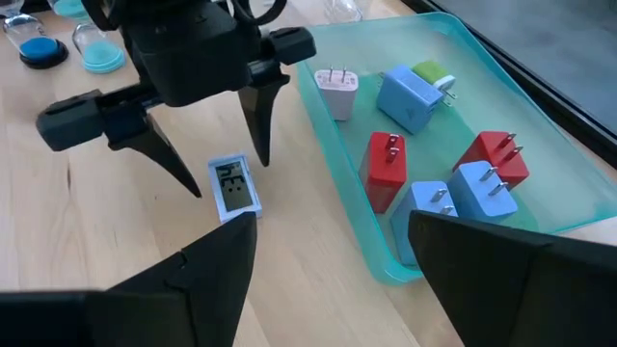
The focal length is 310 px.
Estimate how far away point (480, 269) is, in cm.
7.0
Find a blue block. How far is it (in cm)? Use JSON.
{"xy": [410, 97], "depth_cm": 30.5}
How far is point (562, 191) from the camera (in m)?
0.274
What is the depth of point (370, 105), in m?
0.352
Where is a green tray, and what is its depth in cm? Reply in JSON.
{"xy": [566, 196], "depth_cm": 27.1}
